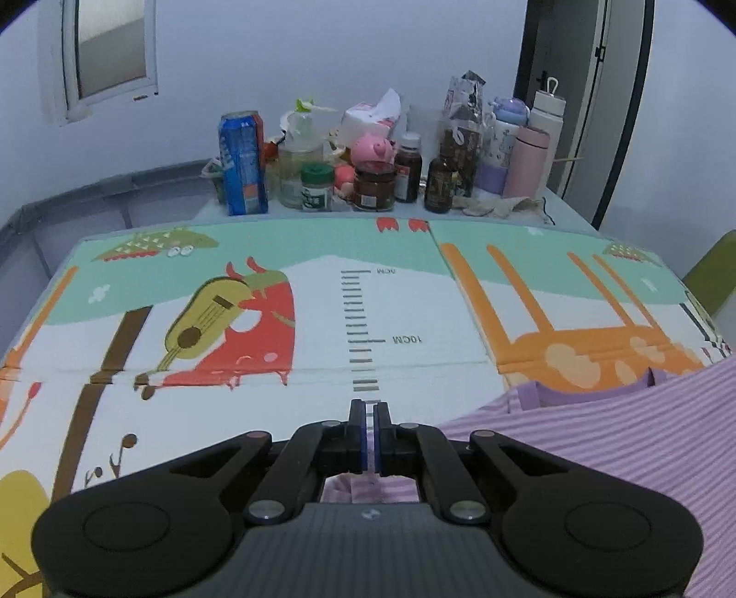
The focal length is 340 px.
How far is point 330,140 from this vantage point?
0.52 metres

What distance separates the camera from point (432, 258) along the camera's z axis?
16.75 inches

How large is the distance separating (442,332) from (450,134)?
1.286ft

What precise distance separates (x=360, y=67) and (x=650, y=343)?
112.9 centimetres

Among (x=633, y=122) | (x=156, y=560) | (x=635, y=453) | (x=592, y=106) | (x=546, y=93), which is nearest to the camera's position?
(x=156, y=560)

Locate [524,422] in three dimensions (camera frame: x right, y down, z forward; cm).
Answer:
(11.6, 7.6, 23.4)

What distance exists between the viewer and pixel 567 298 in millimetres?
388

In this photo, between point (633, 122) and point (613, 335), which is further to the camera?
point (633, 122)

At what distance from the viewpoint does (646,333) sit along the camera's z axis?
35.2 centimetres

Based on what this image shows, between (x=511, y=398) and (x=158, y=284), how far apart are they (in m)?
0.40

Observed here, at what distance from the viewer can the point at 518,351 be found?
0.31 meters

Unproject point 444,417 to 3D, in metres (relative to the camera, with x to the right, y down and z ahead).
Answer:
(0.056, 0.072, 0.249)

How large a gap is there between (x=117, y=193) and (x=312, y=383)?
1.32 meters

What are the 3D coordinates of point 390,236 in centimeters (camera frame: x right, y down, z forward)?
(2.8, -11.7, 45.6)

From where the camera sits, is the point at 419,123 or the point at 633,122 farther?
the point at 633,122

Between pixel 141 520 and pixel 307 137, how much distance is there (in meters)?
0.57

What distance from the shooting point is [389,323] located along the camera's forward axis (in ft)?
1.10

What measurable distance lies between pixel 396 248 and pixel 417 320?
13.4cm

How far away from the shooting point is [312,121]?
0.52 metres

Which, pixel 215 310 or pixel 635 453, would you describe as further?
pixel 215 310

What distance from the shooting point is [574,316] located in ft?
1.19

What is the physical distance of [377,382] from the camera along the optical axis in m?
0.28

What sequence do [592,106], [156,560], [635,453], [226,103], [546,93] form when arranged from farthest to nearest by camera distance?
[592,106]
[226,103]
[546,93]
[635,453]
[156,560]
